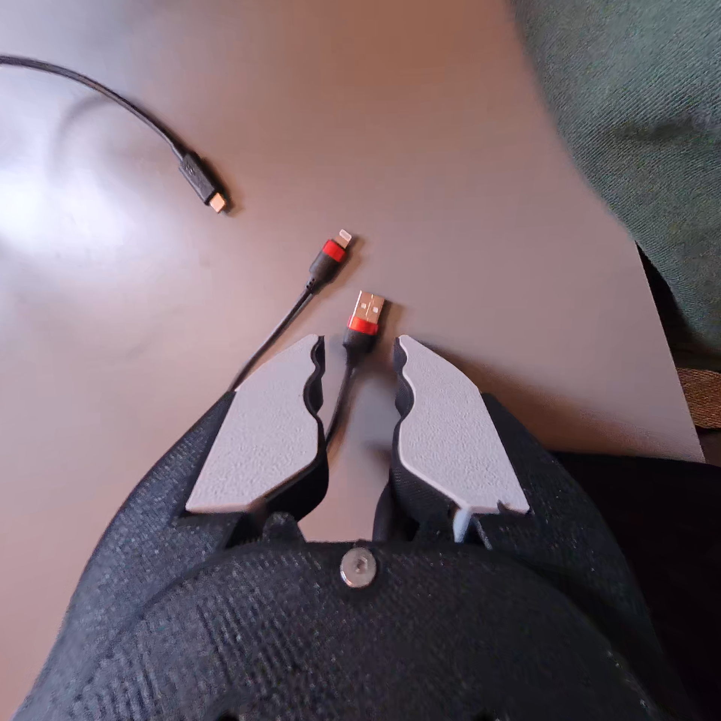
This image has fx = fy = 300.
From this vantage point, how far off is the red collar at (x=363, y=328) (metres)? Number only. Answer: 0.143
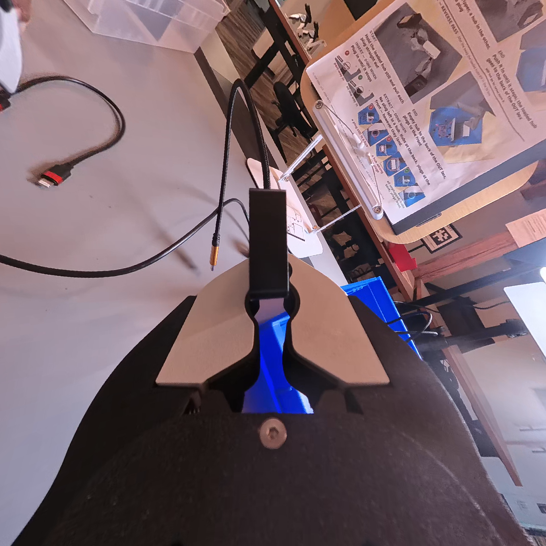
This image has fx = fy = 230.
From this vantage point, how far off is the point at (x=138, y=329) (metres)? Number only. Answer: 0.181
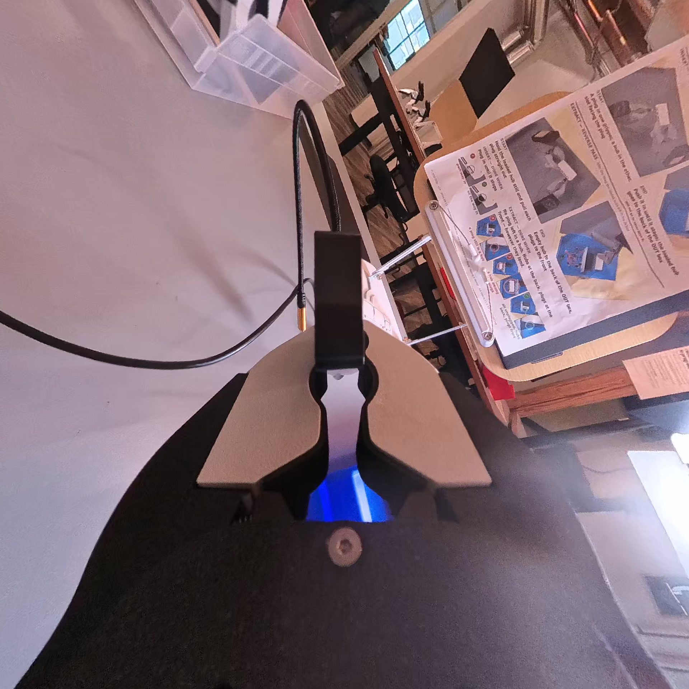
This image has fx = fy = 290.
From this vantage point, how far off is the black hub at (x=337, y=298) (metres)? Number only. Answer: 0.078
